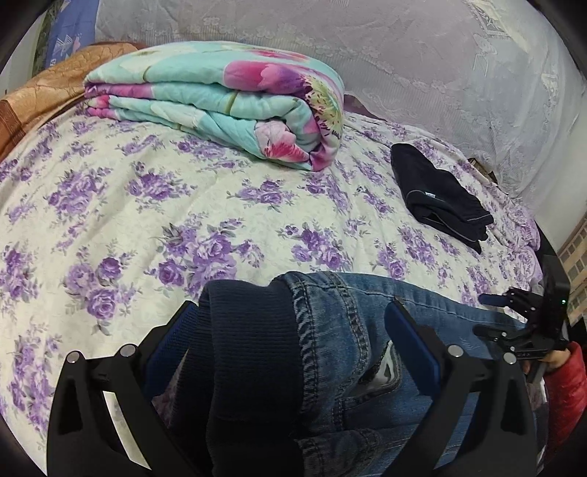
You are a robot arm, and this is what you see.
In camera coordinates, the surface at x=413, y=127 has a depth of 52.2 centimetres.
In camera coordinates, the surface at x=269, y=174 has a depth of 23.4 centimetres.
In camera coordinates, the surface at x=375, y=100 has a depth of 52.3 centimetres.
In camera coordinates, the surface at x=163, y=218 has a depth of 15.2 centimetres.
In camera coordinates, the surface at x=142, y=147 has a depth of 18.9 centimetres.
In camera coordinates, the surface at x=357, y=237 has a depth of 22.5 centimetres.
